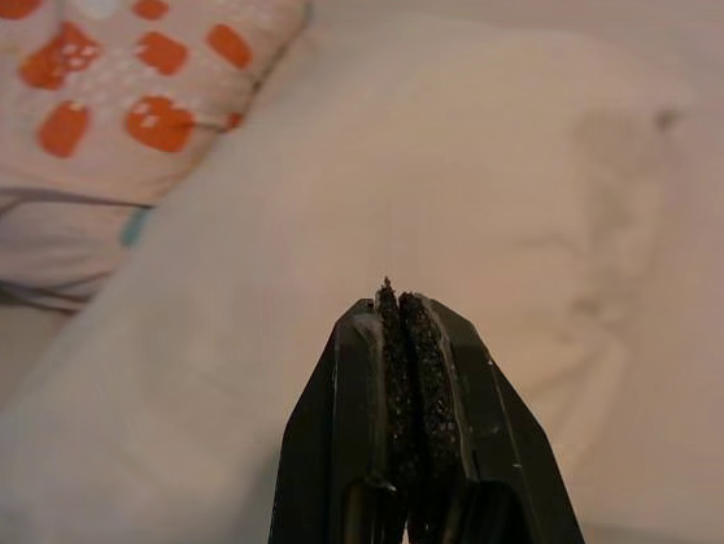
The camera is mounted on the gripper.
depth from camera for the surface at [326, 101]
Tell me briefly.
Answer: Roughly 37.9 centimeters from the viewpoint.
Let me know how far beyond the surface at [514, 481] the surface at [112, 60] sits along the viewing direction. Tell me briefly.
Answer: By about 45.0 centimeters.
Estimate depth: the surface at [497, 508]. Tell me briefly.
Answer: Around 6.9 centimeters.
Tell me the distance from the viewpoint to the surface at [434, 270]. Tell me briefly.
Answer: I'd estimate 28.8 centimeters.
